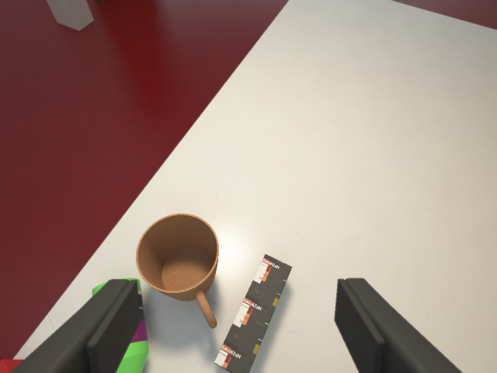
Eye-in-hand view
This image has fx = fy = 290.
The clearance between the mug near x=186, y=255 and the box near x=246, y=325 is 0.016 meters.
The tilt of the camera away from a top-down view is 31 deg.
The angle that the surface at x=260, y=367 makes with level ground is 0 deg.
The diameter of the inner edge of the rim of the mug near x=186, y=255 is 0.090 meters.
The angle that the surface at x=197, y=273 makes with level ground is 0 deg.
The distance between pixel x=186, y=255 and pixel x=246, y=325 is 0.140 meters.
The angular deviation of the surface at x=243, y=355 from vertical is 90 deg.
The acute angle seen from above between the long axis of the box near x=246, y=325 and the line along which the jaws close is 63 deg.
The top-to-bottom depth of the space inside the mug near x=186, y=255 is 0.097 meters.
